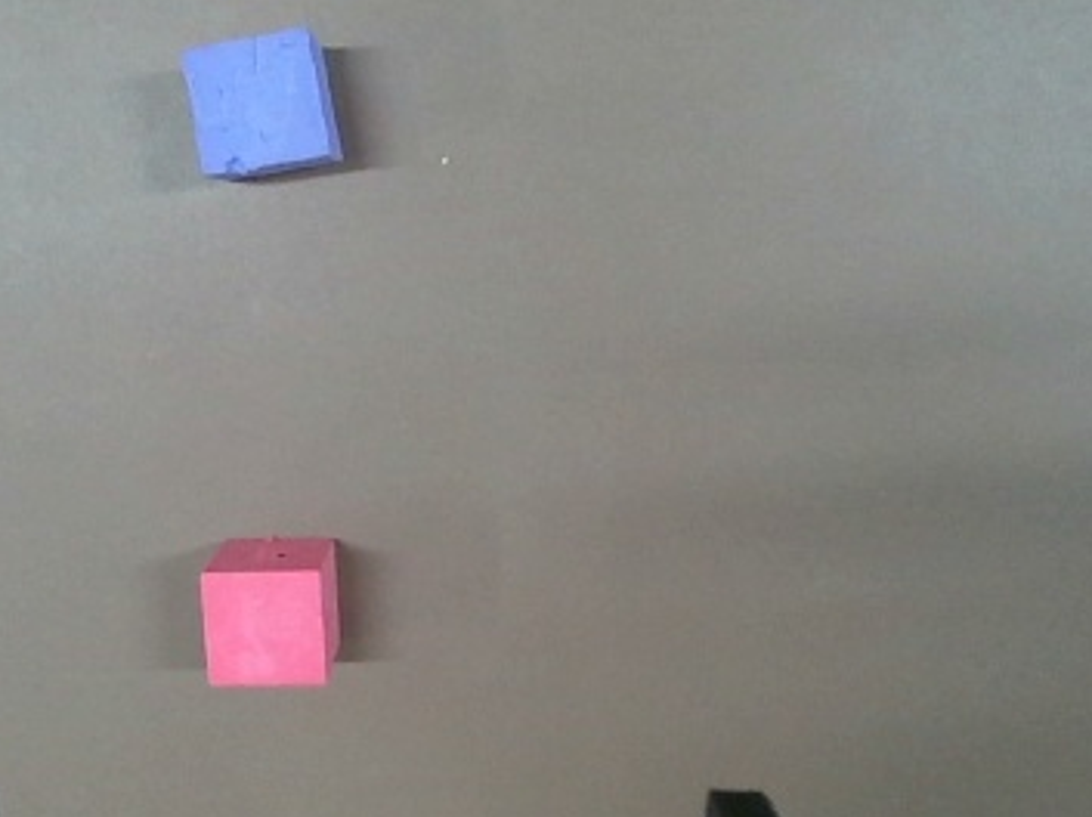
- Would the red-pink cube @ column 264, row 589 get closer to the centre if the camera's view shifted right?
- No.
- Would turning the camera to the left make the red-pink cube @ column 264, row 589 drift toward the edge of the frame?
- No.
